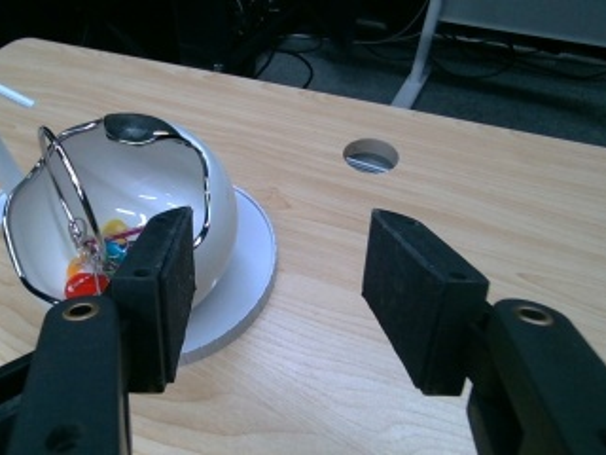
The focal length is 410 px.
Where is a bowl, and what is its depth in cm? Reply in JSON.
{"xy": [124, 167], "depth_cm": 28.0}
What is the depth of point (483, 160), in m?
0.363
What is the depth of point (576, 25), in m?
1.247
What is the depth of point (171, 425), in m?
0.237
